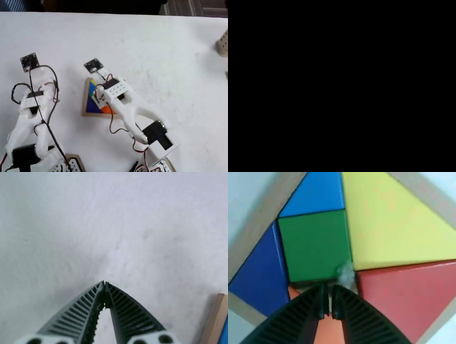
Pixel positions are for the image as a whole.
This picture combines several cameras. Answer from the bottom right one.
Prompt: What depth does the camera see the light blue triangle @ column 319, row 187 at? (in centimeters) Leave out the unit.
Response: 11.0

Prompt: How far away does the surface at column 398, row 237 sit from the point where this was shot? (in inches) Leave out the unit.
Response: 4.6

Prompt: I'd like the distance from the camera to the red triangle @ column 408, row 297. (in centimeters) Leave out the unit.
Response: 12.7

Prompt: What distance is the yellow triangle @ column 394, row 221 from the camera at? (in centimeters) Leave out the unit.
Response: 11.5

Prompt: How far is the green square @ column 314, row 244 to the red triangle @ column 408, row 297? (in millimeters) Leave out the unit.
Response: 60

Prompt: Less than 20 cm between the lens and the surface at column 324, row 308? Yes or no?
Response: yes

